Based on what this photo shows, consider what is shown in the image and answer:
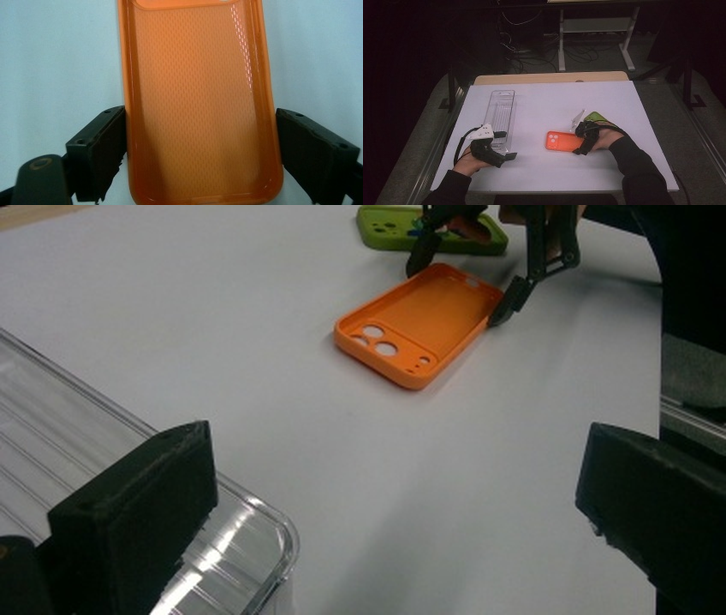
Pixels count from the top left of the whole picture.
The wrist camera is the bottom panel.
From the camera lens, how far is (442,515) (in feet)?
0.62

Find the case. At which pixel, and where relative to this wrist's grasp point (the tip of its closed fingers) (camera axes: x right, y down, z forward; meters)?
[419, 320], offset (0.035, -0.078, 0.176)

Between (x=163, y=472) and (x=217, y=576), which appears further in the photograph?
(x=217, y=576)

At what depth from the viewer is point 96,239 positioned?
0.31 m

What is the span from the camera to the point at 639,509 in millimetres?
71

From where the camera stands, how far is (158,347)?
0.24 metres

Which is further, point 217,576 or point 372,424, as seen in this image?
point 372,424

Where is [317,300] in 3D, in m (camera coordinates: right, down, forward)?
(-0.036, -0.087, 0.293)

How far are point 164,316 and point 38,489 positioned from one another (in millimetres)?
135

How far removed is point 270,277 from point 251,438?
16.2cm

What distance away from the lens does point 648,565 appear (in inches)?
2.75

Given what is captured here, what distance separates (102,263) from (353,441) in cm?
25.1

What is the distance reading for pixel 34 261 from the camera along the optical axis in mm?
279

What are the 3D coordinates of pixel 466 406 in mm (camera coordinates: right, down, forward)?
(67, -3, 240)

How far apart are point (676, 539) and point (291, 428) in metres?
0.17

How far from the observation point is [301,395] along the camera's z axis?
0.23 metres

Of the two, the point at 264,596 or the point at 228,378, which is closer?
the point at 264,596

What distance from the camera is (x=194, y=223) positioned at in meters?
0.35
